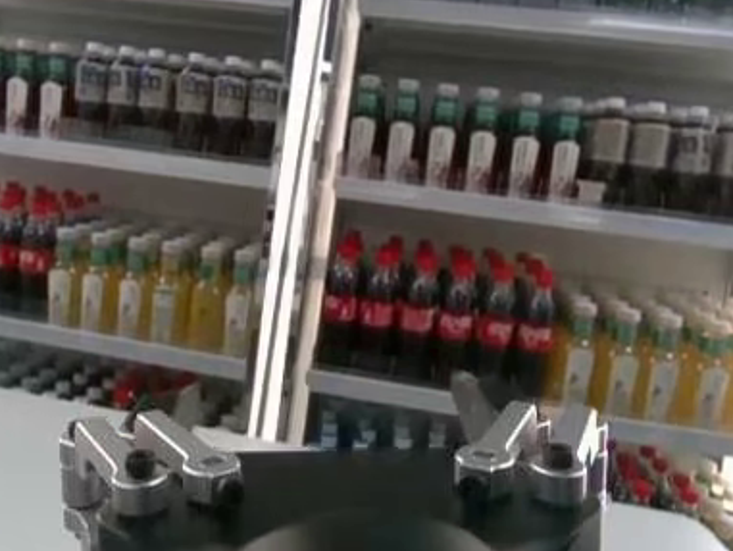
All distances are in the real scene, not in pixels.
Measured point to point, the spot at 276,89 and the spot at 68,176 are 656mm apart.
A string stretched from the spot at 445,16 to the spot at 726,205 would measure 602mm.
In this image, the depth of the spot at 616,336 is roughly 1149mm.
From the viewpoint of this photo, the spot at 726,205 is 1165mm away.
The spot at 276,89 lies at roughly 1182mm from the camera.
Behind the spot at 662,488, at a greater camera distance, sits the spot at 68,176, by 307mm.
